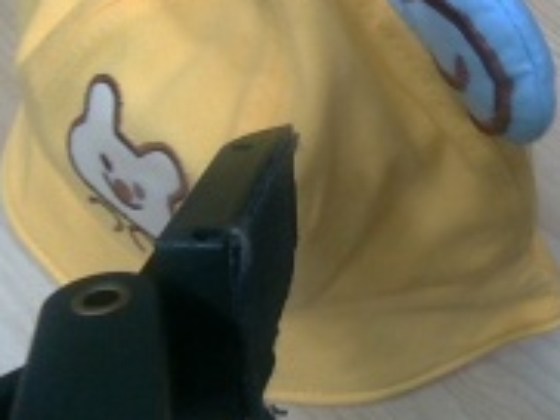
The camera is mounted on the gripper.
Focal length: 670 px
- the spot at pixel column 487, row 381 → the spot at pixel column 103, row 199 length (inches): 5.6
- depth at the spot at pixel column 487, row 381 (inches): 9.3
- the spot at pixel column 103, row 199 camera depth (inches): 7.5
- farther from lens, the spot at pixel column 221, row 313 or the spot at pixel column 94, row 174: spot at pixel column 94, row 174
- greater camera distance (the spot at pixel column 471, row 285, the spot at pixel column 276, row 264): spot at pixel column 471, row 285
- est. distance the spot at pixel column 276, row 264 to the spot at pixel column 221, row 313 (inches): 0.7
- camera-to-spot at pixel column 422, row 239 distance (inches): 7.0
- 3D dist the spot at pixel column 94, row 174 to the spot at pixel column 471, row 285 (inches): 4.4
